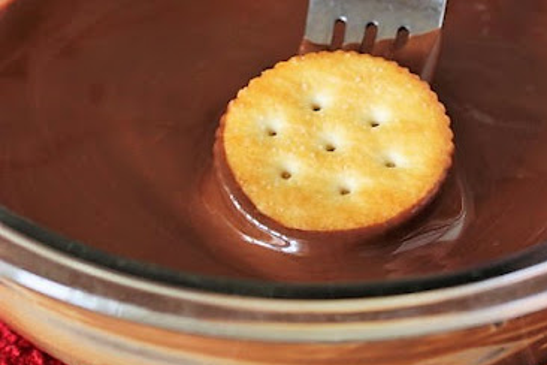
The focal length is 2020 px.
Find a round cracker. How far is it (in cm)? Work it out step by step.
Location: (338, 141)
Endpoints: (221, 138), (452, 144)
Apparent span = √((452 - 221)² + (144 - 138)²) = 231 px
Real span ≈ 4.7 cm
Depth = focal length · real span / apparent span = 2020 · 4.7 / 231 = 41.1 cm
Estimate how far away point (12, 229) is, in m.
0.344
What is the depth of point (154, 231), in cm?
40.3
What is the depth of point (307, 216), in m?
0.397
